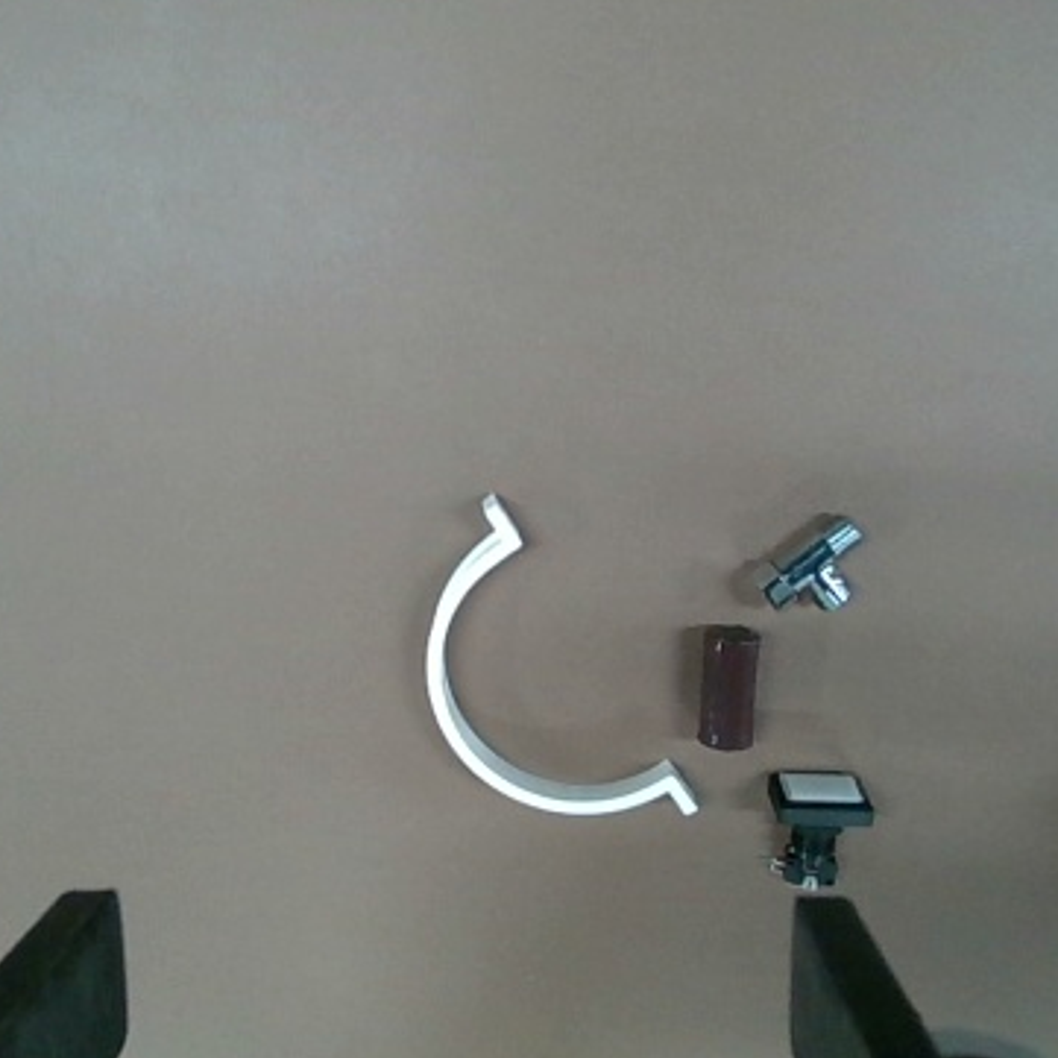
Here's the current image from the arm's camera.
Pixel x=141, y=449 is 0 millimetres above the tabletop.
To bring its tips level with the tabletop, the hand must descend 438 millimetres.
